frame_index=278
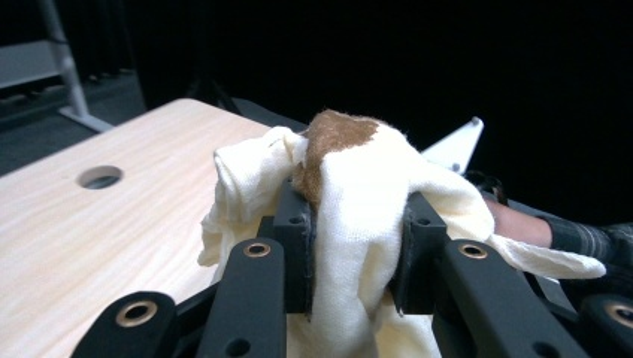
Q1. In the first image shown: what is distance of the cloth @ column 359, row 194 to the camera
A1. About 8.1 centimeters from the camera.

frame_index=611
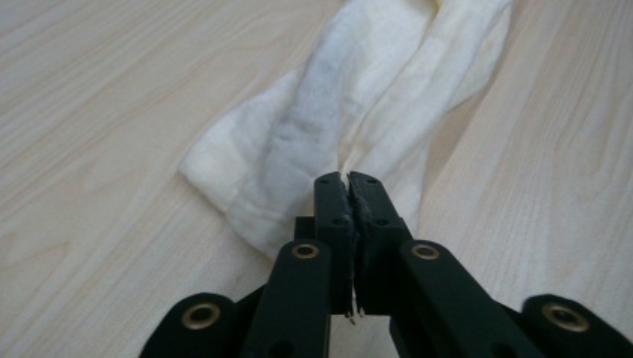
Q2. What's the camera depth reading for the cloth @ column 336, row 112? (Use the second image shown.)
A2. 11.0 centimeters.

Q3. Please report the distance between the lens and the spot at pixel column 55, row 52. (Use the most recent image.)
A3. Estimated at 17.9 centimeters.

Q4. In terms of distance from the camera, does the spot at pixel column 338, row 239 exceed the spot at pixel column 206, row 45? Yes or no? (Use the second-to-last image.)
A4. no

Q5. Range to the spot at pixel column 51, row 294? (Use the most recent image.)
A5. Roughly 12.2 centimeters.

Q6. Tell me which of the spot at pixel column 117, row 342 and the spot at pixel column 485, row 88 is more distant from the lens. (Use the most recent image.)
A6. I think the spot at pixel column 485, row 88.

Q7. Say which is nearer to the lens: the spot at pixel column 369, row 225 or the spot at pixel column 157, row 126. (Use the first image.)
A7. the spot at pixel column 369, row 225

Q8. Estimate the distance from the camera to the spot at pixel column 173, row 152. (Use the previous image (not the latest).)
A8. It's about 47.9 centimeters away.

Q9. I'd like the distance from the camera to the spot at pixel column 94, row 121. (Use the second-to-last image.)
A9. The spot at pixel column 94, row 121 sits about 162.4 centimeters away.

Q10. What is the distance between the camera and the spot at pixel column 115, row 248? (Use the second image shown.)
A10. That's 13.0 centimeters.

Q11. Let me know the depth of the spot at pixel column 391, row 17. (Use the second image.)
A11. About 14.6 centimeters.

